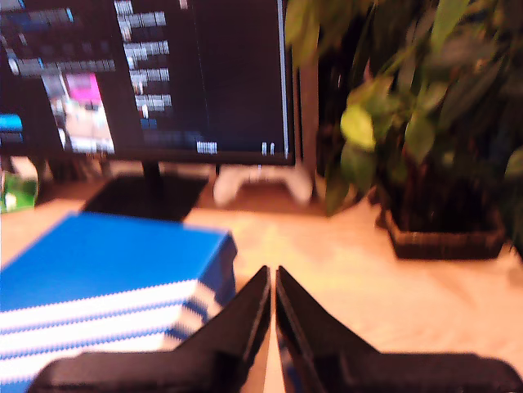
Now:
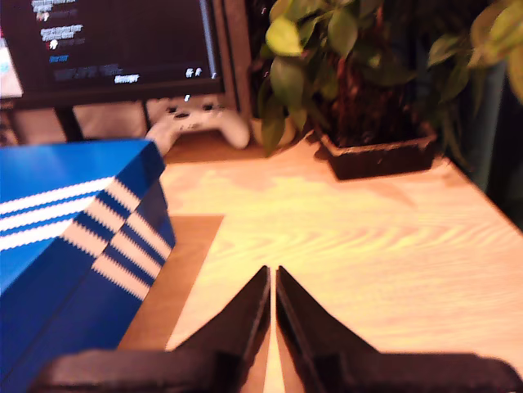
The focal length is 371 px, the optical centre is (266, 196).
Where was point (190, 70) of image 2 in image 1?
[265, 144]
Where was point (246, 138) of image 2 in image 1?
[309, 194]
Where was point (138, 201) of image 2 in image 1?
[214, 293]
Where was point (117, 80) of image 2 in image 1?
[198, 146]
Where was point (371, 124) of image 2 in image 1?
[438, 201]
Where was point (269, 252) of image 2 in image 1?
hidden
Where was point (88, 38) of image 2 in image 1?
[177, 109]
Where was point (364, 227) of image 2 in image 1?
[421, 324]
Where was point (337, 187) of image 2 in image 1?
[396, 268]
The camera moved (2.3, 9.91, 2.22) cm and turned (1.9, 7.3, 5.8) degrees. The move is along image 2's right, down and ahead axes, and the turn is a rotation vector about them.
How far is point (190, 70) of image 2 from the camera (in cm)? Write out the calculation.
In image 1: (265, 144)
Lens distortion: small
With the camera's turn undone = (265, 144) rotated by (-1.9, -7.3, -5.8) degrees = (213, 159)
Parallax in y = 159 - 70 = 89 px
Pixels from centre = 159 - 196 = -37 px
Depth = (focal length · move down - pixels from centre · move ahead) / parallax = (371 · 9.91 - (-37) · 2.22) / 89 = (3676.61 - (-82.14)) / 89 = 3758.75 / 89 = 42.2 cm
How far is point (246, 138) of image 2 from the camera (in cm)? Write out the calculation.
In image 1: (309, 194)
Lens distortion: small
With the camera's turn undone = (309, 194) rotated by (-1.9, -7.3, -5.8) degrees = (262, 204)
Parallax in y = 204 - 138 = 66 px
Pixels from centre = 204 - 196 = 8 px
Depth = (focal length · move down - pixels from centre · move ahead) / parallax = (371 · 9.91 - 8 · 2.22) / 66 = (3676.61 - 17.76) / 66 = 3658.85 / 66 = 55.4 cm
